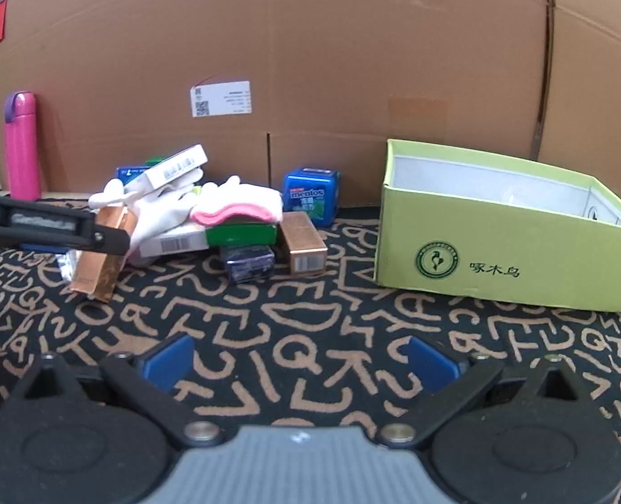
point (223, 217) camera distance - 24.5 cm
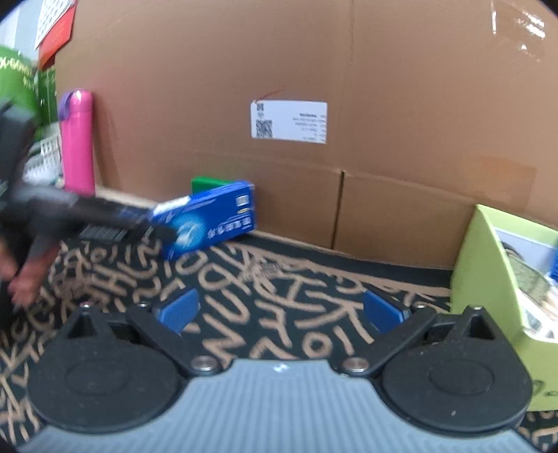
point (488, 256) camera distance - 14.6 cm
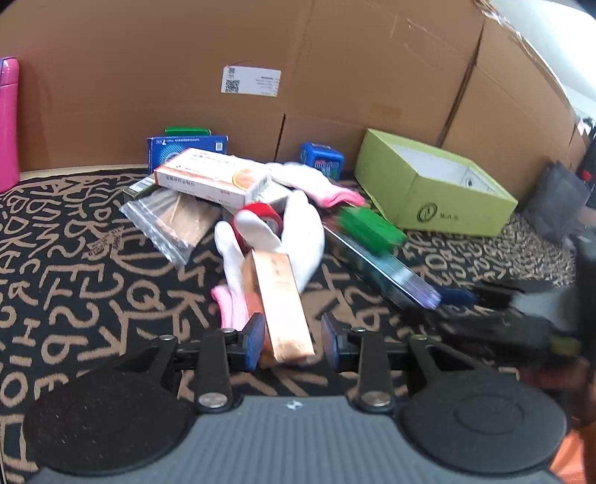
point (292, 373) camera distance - 17.4 cm
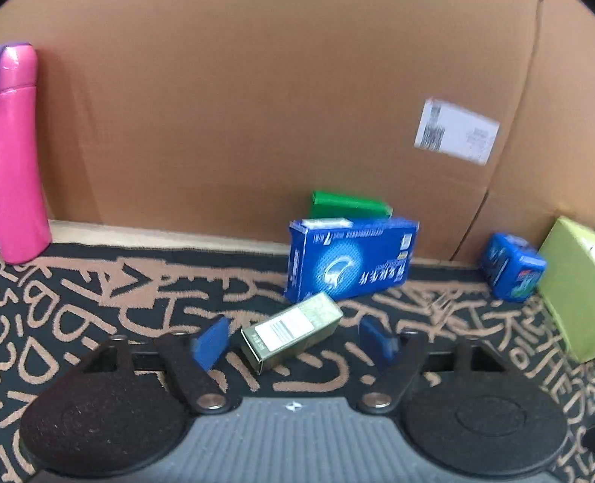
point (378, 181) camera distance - 21.9 cm
